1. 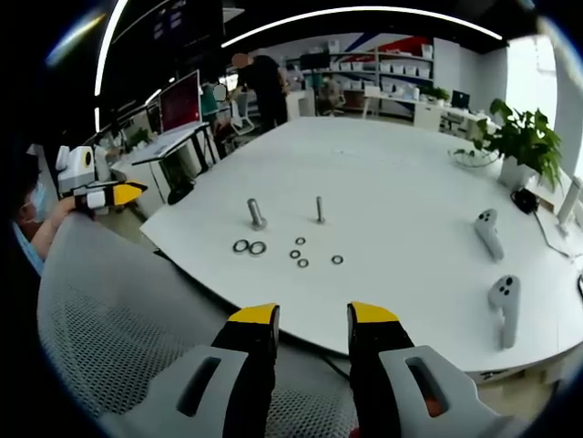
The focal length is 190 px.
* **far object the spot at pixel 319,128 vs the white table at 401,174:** the spot at pixel 319,128
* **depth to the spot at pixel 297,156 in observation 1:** 67 centimetres
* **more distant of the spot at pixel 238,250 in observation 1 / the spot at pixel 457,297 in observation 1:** the spot at pixel 238,250 in observation 1
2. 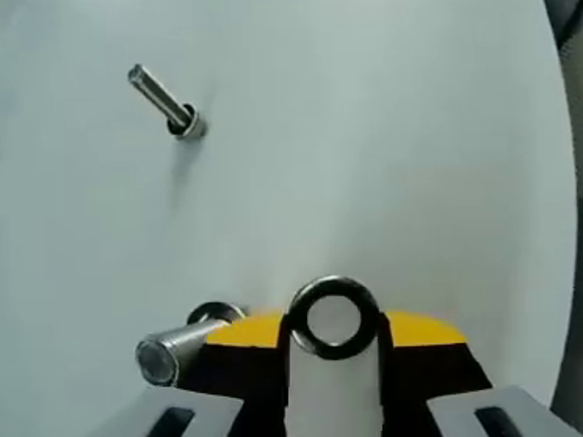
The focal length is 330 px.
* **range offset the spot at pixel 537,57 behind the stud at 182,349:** 4 centimetres
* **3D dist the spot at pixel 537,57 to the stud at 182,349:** 24 centimetres
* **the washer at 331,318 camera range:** 15 centimetres
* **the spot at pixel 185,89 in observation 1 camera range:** 59 centimetres
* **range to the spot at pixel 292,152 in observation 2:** 17 centimetres
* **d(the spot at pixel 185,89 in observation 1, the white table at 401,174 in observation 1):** 92 centimetres
